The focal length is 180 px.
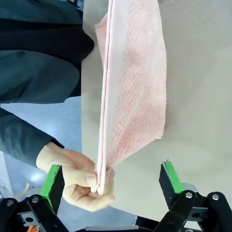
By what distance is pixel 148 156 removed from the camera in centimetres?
55.7

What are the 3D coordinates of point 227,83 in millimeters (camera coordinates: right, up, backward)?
(306, 89, -412)

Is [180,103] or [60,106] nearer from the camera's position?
[180,103]

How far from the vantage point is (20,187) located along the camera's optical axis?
282.0cm

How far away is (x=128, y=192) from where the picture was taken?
0.62 m

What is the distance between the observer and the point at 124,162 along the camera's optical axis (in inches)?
23.75

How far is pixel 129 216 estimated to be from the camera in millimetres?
1745

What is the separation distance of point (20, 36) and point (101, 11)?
0.31 m

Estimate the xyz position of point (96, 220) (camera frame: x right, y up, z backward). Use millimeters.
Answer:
(-250, -1355, -1998)

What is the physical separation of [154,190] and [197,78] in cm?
39.6

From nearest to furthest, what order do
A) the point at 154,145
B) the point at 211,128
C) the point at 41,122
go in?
the point at 211,128
the point at 154,145
the point at 41,122

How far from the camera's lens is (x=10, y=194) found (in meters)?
3.15

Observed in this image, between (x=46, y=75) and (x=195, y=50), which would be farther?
(x=46, y=75)

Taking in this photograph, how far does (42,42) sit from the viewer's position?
43.8 centimetres

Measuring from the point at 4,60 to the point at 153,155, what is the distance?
20.37 inches

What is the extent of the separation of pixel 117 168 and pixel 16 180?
3078 millimetres

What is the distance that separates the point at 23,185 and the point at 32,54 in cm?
310.1

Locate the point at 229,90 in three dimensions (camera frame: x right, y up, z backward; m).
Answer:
(0.313, 0.071, -0.411)

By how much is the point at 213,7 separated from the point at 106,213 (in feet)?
7.08

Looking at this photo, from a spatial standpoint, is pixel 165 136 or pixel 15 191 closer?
pixel 165 136

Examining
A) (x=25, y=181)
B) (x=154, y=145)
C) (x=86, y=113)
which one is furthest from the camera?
(x=25, y=181)

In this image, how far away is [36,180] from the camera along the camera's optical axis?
244.4cm

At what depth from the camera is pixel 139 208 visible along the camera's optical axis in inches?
23.82
